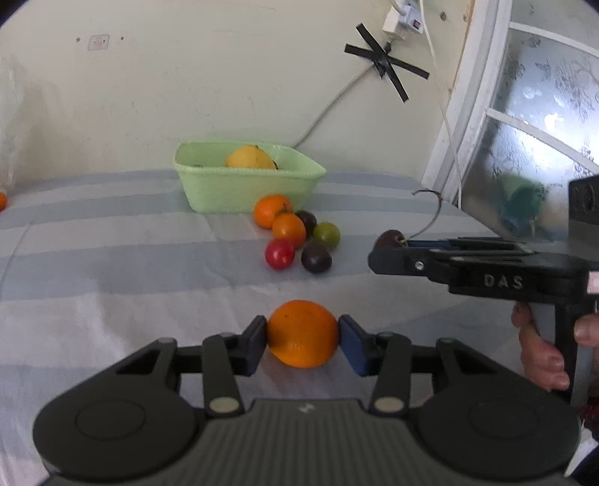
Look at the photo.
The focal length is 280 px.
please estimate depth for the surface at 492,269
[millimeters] I'd estimate 122 mm.
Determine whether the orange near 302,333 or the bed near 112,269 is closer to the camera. Pretty sure it's the orange.
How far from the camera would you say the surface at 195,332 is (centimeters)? Approximately 15.5 cm.
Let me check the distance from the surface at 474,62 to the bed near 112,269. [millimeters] Best guess: 774 mm.
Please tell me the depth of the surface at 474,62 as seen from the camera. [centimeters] The surface at 474,62 sits about 44.9 cm away.
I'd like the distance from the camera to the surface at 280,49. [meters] The camera is 0.351 m from the surface at 280,49.
